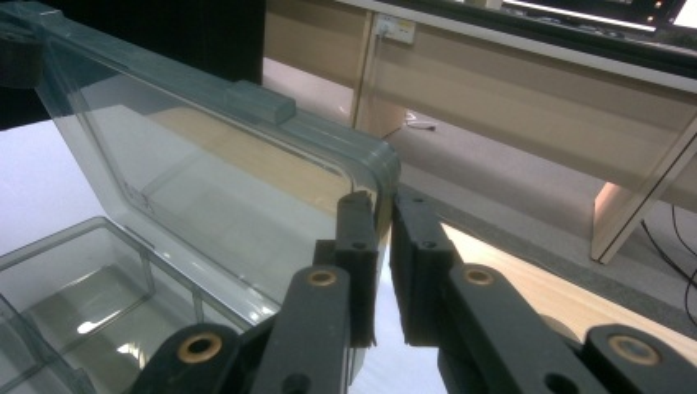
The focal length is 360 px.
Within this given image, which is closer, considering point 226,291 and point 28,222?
point 226,291

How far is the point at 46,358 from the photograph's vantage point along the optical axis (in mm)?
188

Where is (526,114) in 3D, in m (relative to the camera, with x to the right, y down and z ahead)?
(0.644, -0.299, 1.284)

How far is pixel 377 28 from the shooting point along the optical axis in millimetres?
1415

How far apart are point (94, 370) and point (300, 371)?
0.692 feet

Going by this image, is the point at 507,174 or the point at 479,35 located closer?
the point at 479,35

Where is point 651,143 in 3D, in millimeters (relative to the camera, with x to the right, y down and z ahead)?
(960, -169, 1123)

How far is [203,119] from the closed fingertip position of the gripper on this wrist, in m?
0.09

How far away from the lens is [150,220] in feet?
0.81

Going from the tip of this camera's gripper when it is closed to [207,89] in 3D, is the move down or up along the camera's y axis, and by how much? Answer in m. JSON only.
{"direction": "up", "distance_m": 0.044}

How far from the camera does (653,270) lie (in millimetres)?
1350

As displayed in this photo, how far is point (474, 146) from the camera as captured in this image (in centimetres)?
204.6

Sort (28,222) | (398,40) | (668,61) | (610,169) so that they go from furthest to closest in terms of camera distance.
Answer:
(398,40)
(610,169)
(668,61)
(28,222)

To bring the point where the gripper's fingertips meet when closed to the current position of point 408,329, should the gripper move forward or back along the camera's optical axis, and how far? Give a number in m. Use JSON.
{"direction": "back", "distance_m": 0.031}

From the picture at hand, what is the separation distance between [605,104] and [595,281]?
0.61m

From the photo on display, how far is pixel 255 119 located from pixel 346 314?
76 mm

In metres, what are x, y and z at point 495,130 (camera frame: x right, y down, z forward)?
(0.568, -0.257, 1.376)

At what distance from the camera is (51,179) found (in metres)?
0.32

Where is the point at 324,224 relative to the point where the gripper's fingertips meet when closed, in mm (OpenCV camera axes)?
(-19, 5, 36)

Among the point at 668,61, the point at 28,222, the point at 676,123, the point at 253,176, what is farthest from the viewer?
the point at 676,123

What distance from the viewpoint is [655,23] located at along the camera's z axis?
173.7 centimetres

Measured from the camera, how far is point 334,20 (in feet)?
4.93

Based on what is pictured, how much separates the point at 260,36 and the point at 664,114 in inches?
51.31

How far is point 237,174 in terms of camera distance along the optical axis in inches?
6.54

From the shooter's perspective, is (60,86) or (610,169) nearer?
(60,86)

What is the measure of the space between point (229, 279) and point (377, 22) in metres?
1.41

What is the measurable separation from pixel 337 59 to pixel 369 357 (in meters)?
1.53
